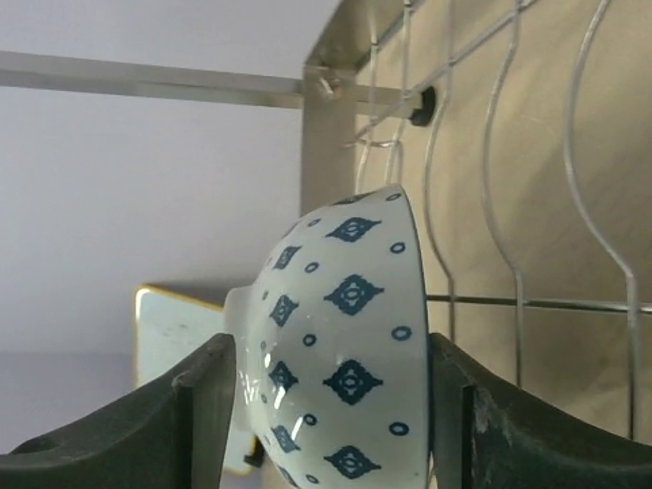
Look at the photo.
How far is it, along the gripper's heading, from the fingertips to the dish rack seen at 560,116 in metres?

0.095

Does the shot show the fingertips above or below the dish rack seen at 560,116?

below

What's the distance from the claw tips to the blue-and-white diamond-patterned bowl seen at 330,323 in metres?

0.022

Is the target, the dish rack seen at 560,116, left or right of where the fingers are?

right

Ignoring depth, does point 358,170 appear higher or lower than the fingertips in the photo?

higher

